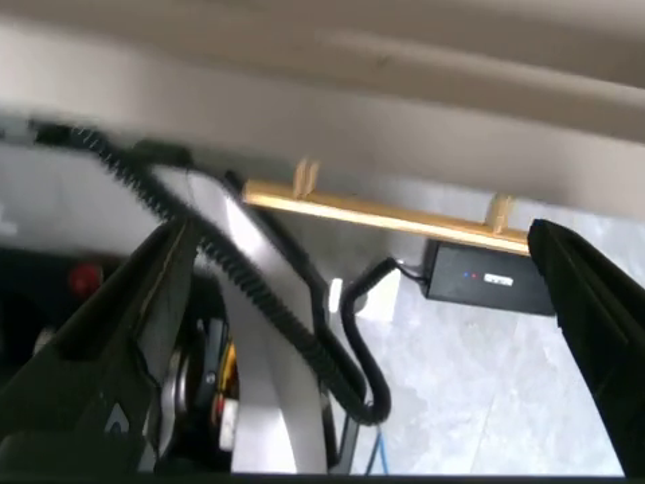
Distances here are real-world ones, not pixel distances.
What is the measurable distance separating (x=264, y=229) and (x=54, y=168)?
20.1 centimetres

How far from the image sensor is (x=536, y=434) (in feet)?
2.531

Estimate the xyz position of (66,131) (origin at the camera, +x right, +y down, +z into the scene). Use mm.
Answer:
(-246, -107, 427)

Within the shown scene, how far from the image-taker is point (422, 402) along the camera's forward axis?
2.481ft

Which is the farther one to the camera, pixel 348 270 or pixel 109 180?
pixel 348 270

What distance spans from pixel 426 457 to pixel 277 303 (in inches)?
21.75

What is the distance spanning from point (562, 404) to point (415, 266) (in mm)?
373

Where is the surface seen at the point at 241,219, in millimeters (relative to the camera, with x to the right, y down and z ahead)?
(-78, -21, 426)

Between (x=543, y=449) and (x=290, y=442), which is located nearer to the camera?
(x=290, y=442)

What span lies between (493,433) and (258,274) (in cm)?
59.3

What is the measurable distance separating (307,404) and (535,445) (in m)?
0.537

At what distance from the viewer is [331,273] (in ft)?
2.273

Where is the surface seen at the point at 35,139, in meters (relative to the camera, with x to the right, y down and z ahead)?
(-0.274, -0.098, 0.424)

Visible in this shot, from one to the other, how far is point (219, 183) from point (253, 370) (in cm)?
19.2

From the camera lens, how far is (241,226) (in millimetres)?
427

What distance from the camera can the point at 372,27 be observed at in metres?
0.248

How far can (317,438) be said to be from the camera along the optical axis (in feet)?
1.588

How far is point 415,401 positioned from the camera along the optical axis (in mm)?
756

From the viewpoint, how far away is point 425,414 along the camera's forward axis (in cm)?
76.6

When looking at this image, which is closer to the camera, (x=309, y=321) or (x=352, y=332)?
(x=309, y=321)

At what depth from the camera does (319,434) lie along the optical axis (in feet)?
1.594
